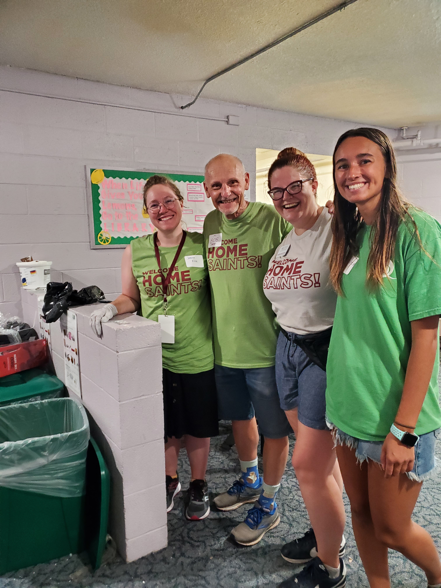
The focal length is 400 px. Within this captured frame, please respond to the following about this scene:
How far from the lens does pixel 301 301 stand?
4.86 feet

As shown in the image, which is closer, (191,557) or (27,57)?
(191,557)

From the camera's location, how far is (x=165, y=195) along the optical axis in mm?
1855

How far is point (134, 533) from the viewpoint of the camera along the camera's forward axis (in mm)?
1668

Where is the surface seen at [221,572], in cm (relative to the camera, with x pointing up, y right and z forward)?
(-114, 0, 162)

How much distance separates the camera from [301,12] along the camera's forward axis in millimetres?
2287

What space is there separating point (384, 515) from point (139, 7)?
8.42ft

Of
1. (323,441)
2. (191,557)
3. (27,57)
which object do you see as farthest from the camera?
(27,57)

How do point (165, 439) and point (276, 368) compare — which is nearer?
point (276, 368)

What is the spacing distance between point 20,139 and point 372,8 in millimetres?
2506

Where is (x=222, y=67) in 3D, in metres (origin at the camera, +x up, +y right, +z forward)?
(1.71, 0.01, 3.00)

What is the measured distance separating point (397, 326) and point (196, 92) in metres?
3.15

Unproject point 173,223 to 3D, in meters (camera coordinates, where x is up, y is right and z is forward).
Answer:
(0.33, -0.22, 1.86)

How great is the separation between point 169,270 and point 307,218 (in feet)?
2.21

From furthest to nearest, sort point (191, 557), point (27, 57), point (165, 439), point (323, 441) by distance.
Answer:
point (27, 57) > point (165, 439) > point (191, 557) > point (323, 441)

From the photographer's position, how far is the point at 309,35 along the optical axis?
256 cm

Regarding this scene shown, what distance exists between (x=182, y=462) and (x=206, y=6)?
8.69ft

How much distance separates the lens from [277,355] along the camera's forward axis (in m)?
1.64

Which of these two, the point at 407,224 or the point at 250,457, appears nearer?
the point at 407,224

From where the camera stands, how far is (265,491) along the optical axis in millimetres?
1884

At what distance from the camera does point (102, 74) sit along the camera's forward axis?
10.0 feet

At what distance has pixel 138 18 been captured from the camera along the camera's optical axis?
226cm

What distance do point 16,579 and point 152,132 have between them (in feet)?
10.5
